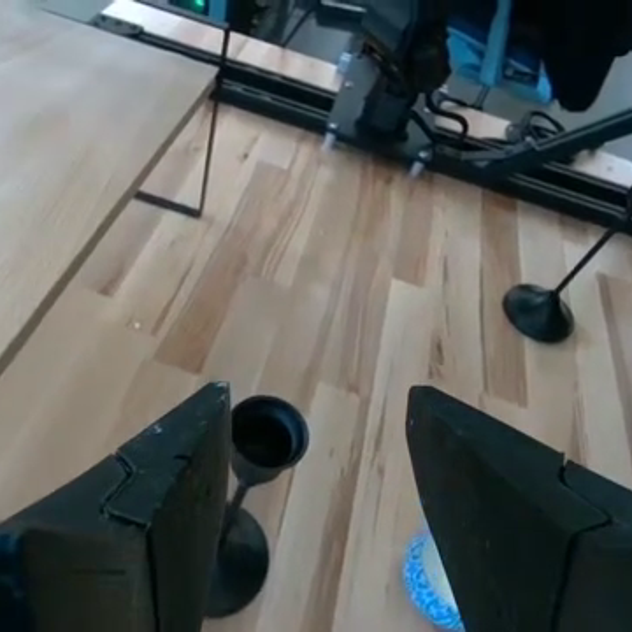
Estimate the sideways and vertical offset of the black candle holder at (267, 420) from the gripper's line of sight. Measure in cm. 1.1 centimeters to the left; 6.1 centimeters down
How far ahead along the tool axis is the black candle holder at (267, 420) from the TCP? Measure in cm. 10.6 centimeters
